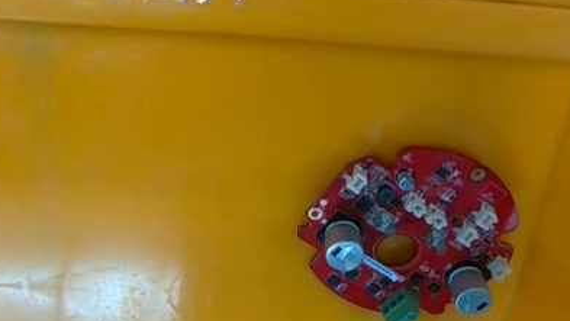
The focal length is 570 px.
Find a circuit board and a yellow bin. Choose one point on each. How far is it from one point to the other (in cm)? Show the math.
Circuit board: at (445, 211), depth ≈ 24.4 cm
Yellow bin: at (137, 10), depth ≈ 15.7 cm
Gap in the image plane ≈ 13.3 cm
Depth gap = 24.4 − 15.7 = 8.7 cm
Total distance = √(gap in the image plane² + depth gap²) = √(13.3² + 8.7²) = 15.9 cm
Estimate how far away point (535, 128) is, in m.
0.243
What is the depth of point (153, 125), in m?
0.237
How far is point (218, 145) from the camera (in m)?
0.241
